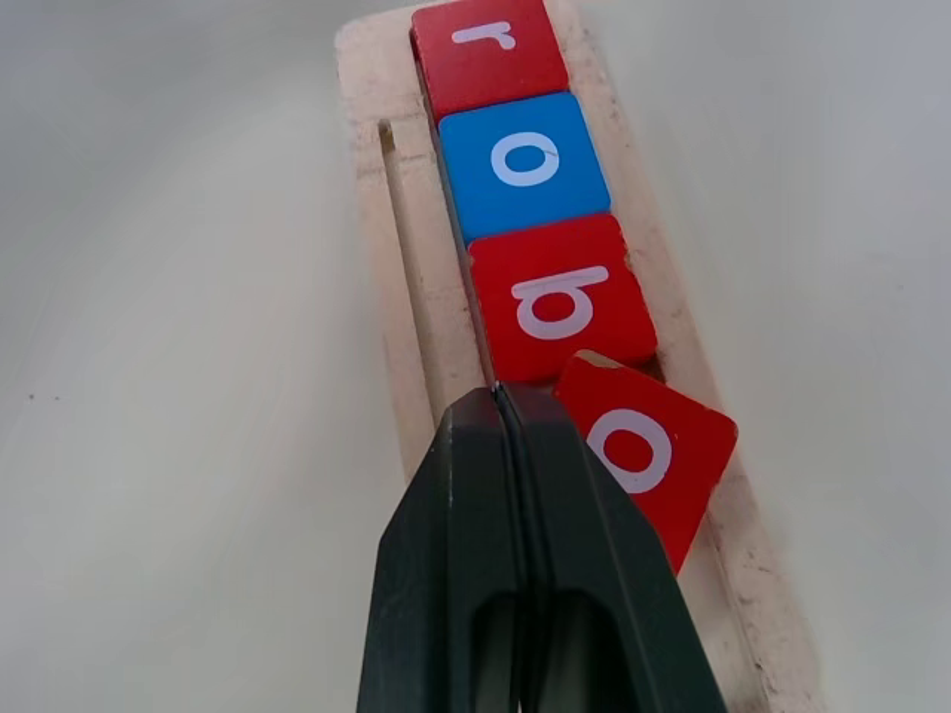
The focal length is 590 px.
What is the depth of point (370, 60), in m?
0.130
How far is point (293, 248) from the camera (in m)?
0.132
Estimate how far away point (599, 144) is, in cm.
11.9
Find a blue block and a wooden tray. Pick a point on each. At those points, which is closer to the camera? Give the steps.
Blue block: at (523, 170), depth ≈ 11.2 cm
Wooden tray: at (758, 645), depth ≈ 9.1 cm
Depths: 9.1 < 11.2
Closer to the camera: wooden tray
